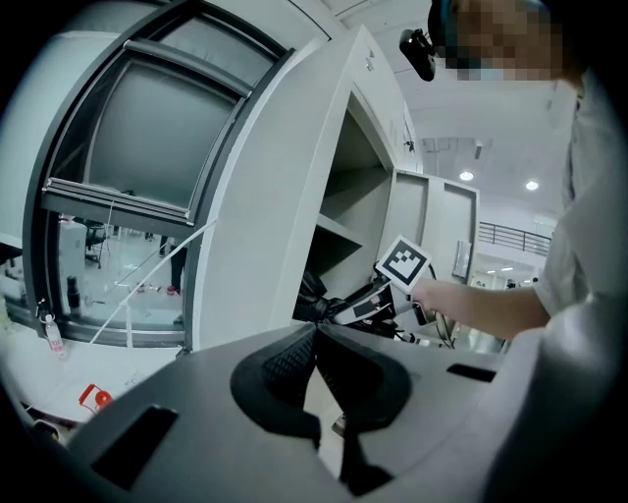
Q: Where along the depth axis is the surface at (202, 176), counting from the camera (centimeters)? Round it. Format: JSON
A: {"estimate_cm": 57}
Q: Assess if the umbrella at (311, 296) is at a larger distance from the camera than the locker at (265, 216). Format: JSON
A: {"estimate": true}
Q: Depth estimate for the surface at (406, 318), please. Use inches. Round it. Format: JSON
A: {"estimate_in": 8}
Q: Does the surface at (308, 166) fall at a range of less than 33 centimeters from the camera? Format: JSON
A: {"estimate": true}
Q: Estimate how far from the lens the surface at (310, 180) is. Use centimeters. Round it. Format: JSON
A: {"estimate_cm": 15}
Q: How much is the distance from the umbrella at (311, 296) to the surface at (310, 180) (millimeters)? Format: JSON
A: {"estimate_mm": 205}
